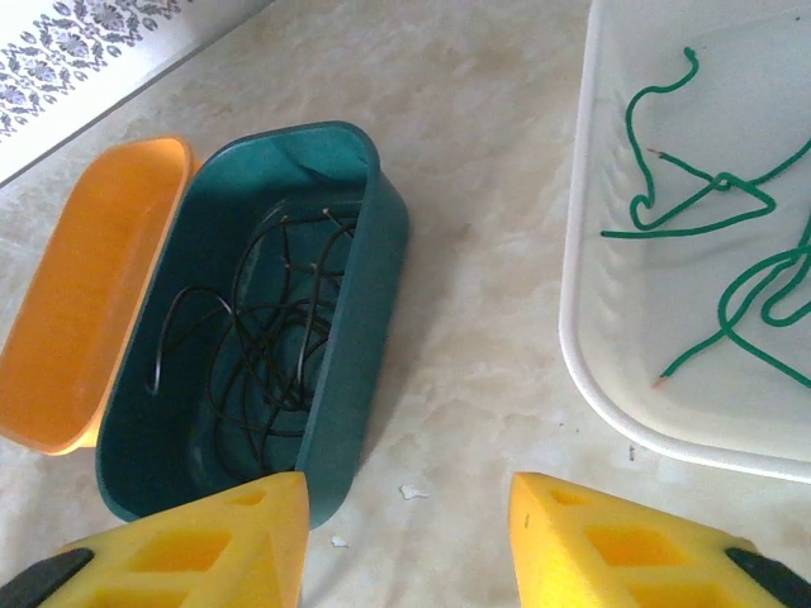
> how far left-right is the teal bin seen at (360,354) relative to the hand
From here, 1 inch left.
> does the gripper need to shift left to line up with the white bin seen at (583,369)
Yes or no?
no
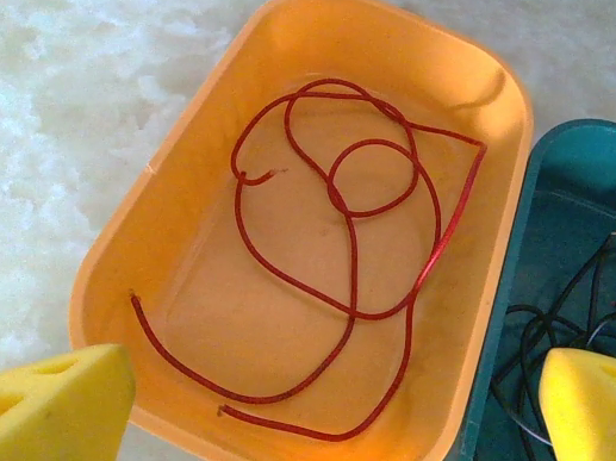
> how far left-right is the orange tray seen at (186,185) relative to the hand
From here, 3 inches left.
> does the gripper need to shift left to line up with the teal tray seen at (591,185)
Yes or no?
no
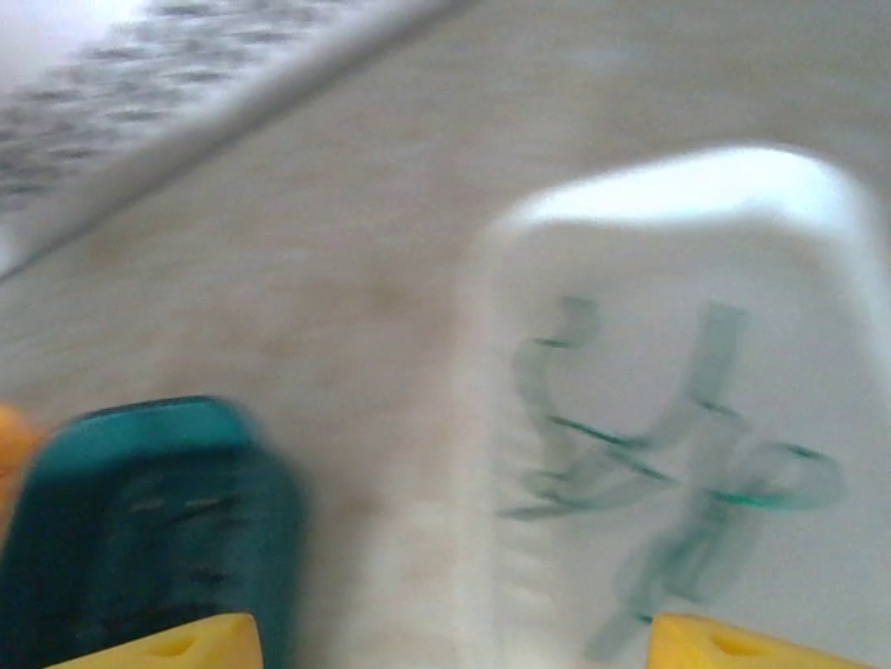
> how far left-right is the white tray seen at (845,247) relative to the hand
From here, 8 inches right.
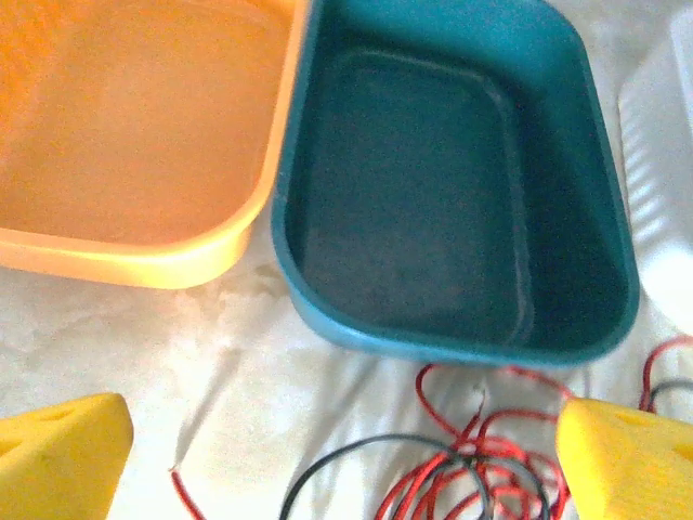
> how far left-right is the orange tub seen at (130,130) relative to the hand
From here, 5 inches left.
